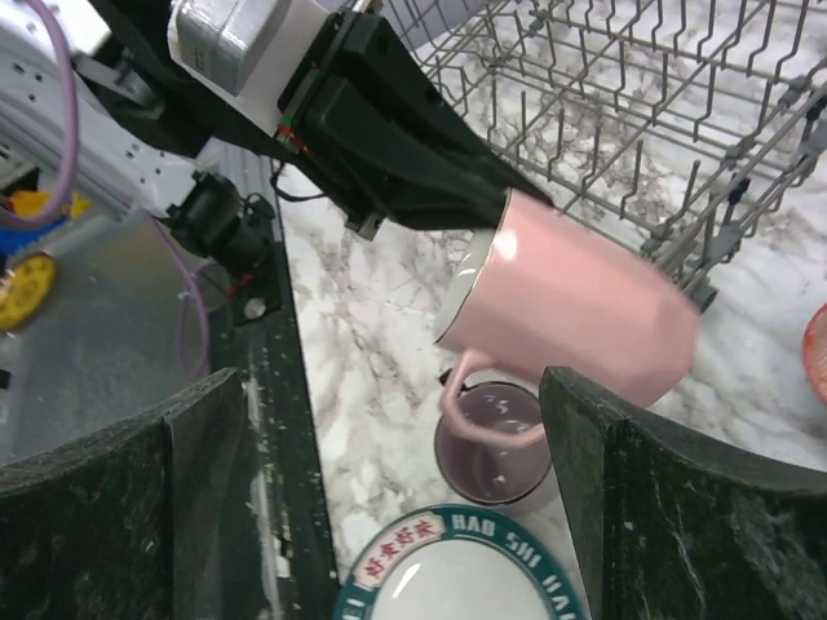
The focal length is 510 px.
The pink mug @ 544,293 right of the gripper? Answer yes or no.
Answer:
Yes.
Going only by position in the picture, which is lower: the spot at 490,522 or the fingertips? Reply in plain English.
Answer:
In the picture, the spot at 490,522 appears lower than the fingertips.
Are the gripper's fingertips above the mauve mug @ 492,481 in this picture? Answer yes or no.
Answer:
Yes.
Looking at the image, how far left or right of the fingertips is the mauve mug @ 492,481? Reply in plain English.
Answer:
That's 7.3 centimeters to the right.
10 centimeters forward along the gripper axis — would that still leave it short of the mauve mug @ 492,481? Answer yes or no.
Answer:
No.
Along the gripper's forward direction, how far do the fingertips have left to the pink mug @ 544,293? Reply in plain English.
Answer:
The pink mug @ 544,293: 6.2 centimeters.
